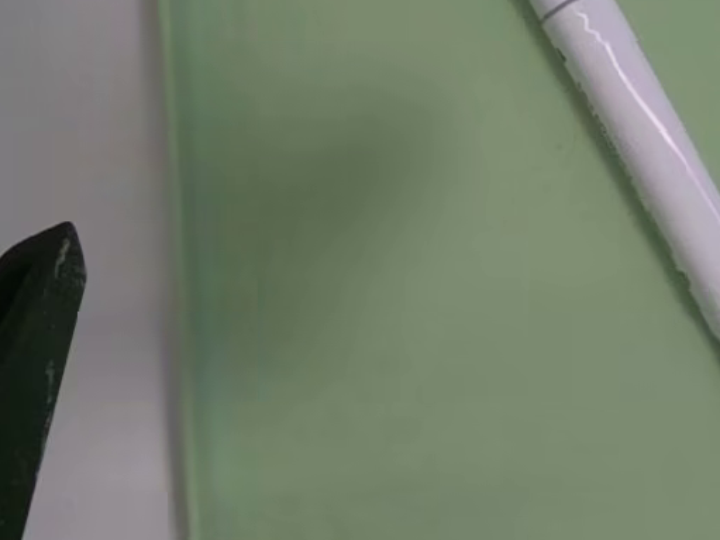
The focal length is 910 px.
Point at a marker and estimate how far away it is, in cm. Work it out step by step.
Location: (630, 121)
Edges: (621, 165), (685, 130)
Span in pixels = sqrt((685 - 621)**2 + (165 - 130)**2) = 73 px
True span ~ 1.7 cm
Depth = focal length * true span / span in pixels = 910 * 1.7 / 73 = 21.2 cm
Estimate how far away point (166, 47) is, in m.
0.22
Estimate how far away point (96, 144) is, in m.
0.23
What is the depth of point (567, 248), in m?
0.23
